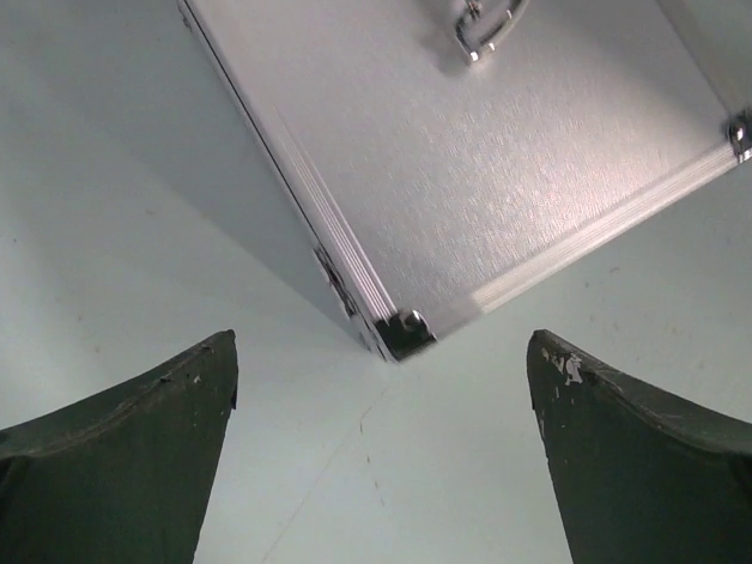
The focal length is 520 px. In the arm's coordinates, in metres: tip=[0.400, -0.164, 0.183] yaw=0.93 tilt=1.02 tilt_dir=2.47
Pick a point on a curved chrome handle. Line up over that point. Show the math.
Curved chrome handle: pixel (481, 28)
Where the gripper would land: (378, 344)
Error right in the picture ≈ 0.036 m
Error up in the picture ≈ 0.108 m
Picture right, in the arm's axes = (cos(yaw), sin(yaw)) = (cos(0.93), sin(0.93)) = (0.598, 0.802)
Picture up, in the arm's axes = (-sin(yaw), cos(yaw)) = (-0.802, 0.598)
Move = error right * picture right + error up * picture up = 0.036 * (0.598, 0.802) + 0.108 * (-0.802, 0.598) = (-0.065, 0.093) m
Target = tip + move = (0.400, -0.164) + (-0.065, 0.093) = (0.335, -0.071) m
Length of the move = sqrt((-0.065)^2 + 0.093^2) = 0.113 m
Lined up before the move (within 0.02 m)? 0.113 >= 0.02, so no
